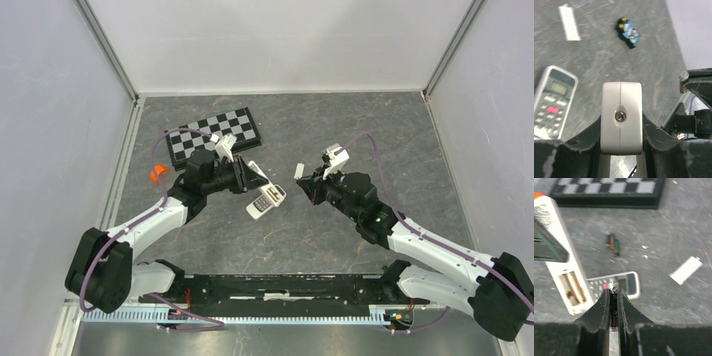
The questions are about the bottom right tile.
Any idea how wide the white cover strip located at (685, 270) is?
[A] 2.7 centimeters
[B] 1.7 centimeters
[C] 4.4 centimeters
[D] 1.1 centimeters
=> A
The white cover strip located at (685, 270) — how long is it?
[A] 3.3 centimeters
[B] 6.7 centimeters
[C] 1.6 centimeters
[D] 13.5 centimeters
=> B
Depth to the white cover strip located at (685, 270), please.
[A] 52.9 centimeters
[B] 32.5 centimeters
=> B
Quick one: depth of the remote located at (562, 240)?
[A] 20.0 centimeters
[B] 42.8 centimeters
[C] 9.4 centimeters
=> A
